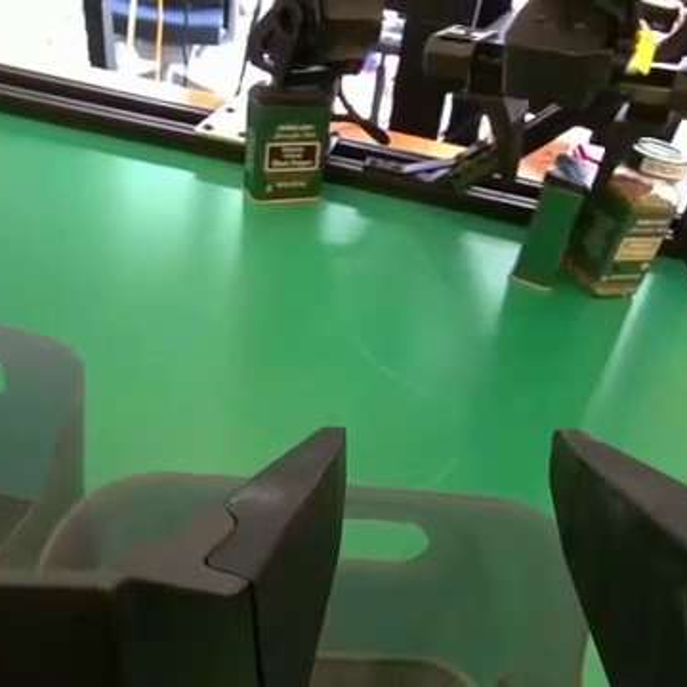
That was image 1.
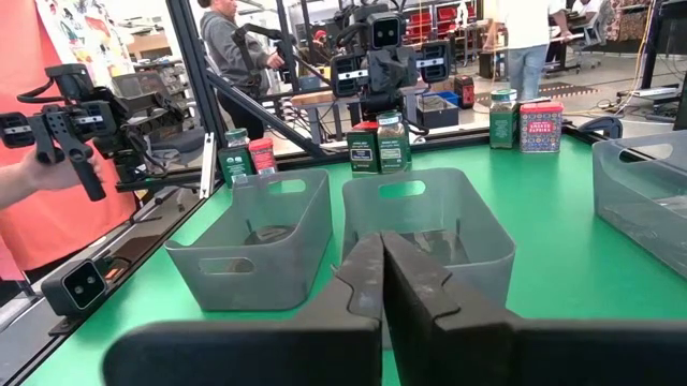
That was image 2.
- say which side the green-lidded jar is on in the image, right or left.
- right
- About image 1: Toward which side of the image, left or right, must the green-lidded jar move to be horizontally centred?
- left
